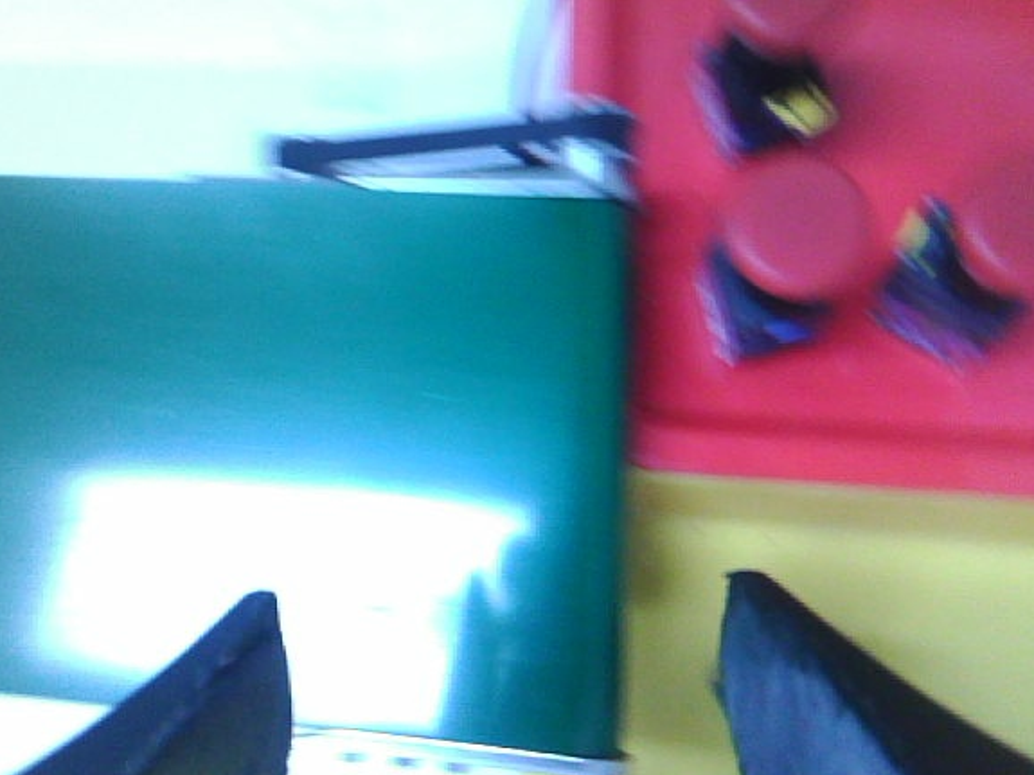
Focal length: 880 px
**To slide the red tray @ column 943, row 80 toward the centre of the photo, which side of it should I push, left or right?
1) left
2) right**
2

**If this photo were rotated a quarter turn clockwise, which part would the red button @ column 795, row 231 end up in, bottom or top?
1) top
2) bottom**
2

